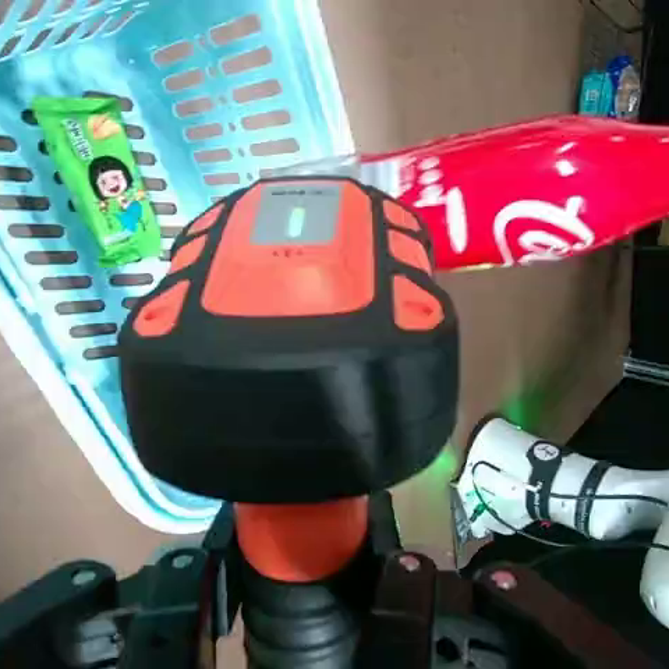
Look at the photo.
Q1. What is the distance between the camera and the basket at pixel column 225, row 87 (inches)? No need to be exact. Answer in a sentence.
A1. From where the picture was taken, the basket at pixel column 225, row 87 is about 15 inches away.

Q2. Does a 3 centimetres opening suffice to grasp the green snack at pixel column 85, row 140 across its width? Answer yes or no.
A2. No.

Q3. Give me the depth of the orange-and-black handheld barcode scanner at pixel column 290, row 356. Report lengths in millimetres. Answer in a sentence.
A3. From the lens, the orange-and-black handheld barcode scanner at pixel column 290, row 356 is about 82 millimetres away.

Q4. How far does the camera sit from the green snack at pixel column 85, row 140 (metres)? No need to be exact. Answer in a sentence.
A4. From the lens, the green snack at pixel column 85, row 140 is about 0.38 metres away.

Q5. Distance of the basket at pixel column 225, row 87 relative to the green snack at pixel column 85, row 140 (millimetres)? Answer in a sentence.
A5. In the real scene, the green snack at pixel column 85, row 140 and the basket at pixel column 225, row 87 are separated by 106 millimetres, point to point.

